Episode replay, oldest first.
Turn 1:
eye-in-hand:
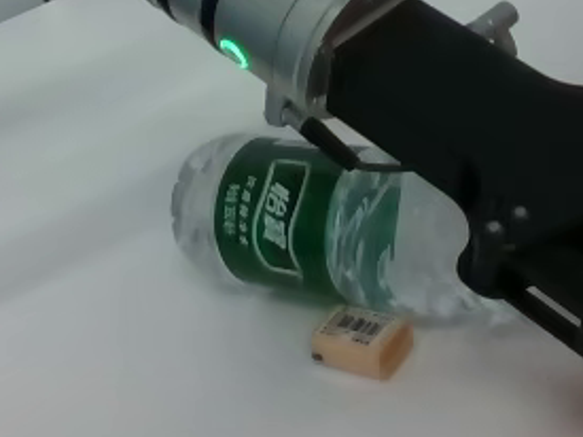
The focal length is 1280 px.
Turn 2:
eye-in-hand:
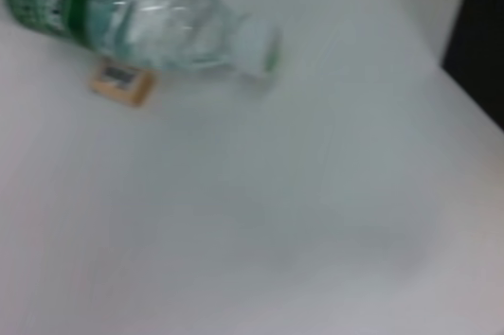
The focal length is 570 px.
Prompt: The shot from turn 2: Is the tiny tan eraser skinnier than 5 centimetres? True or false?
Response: True.

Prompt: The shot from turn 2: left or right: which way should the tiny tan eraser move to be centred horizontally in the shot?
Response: Right.

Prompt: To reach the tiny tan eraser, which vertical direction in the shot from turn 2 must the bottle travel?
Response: Down.

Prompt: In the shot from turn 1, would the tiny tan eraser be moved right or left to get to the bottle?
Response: Left.

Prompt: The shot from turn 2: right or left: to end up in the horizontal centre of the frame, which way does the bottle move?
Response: Right.

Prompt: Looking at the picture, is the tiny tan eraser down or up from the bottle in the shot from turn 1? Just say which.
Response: Down.

